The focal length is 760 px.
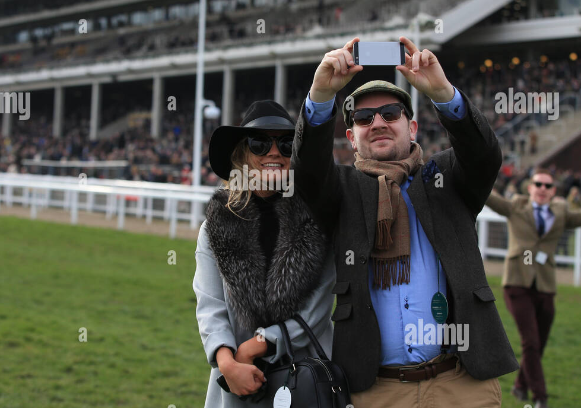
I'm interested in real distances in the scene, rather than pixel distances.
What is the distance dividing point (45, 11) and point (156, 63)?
1886 cm

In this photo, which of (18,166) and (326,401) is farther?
(18,166)

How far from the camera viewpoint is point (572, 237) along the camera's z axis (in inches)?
516

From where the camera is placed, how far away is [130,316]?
28.3ft

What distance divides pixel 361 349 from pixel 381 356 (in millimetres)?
88

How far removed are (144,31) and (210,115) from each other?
27991 millimetres

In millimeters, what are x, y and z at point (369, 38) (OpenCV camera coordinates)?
(2961, -6232, 28875)

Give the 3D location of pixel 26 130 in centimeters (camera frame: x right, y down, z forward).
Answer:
(-1689, -473, 4830)

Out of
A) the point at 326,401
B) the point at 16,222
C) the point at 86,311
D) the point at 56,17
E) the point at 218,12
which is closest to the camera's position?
the point at 326,401

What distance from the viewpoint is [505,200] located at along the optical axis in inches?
259

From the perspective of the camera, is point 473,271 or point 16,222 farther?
point 16,222

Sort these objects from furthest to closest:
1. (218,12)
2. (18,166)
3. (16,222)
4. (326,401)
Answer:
(218,12)
(18,166)
(16,222)
(326,401)

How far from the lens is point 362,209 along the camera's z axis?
9.36 ft

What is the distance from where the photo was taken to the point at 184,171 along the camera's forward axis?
968 inches

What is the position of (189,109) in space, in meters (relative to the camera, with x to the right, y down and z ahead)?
(-5.16, -4.84, 38.90)

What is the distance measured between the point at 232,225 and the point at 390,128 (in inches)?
27.8

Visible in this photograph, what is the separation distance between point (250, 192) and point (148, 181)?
21.7 meters

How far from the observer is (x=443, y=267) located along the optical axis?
2.77 m

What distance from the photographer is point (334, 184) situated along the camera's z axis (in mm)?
2831

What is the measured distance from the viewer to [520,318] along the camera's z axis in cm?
621

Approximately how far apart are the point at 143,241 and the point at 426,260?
12472 mm

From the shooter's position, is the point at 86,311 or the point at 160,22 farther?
the point at 160,22

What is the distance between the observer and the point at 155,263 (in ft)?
40.9
